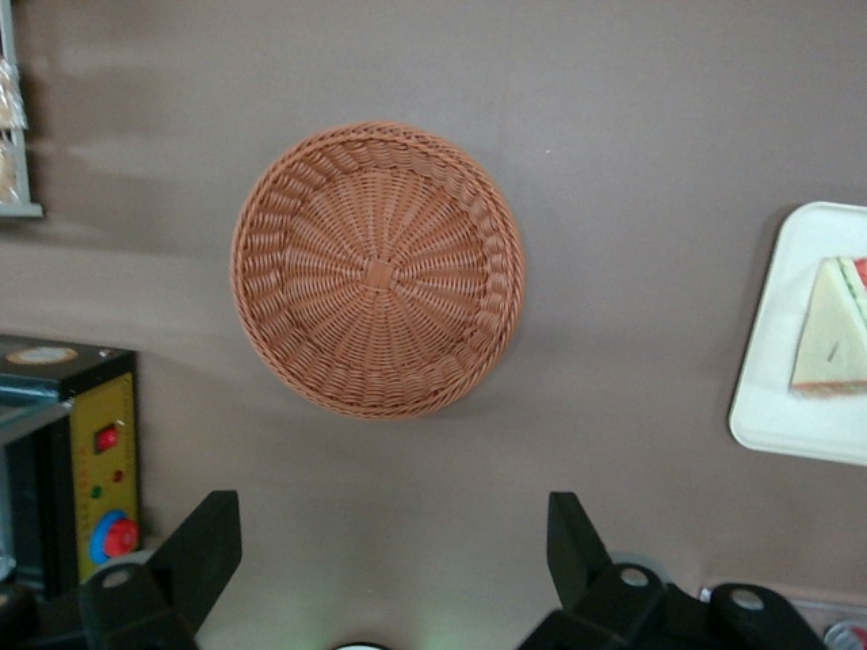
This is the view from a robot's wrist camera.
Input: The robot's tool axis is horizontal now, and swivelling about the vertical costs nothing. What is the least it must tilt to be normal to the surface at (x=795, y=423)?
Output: ~89°
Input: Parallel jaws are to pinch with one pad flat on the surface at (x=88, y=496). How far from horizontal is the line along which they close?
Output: ~0°
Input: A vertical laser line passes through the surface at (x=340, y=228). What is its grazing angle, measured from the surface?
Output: ~89°
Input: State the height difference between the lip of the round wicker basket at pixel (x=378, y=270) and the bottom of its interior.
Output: ~1.7 inches
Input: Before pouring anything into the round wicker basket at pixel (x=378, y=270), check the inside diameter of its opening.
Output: ~10.9 inches
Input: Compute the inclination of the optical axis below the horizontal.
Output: ~77°
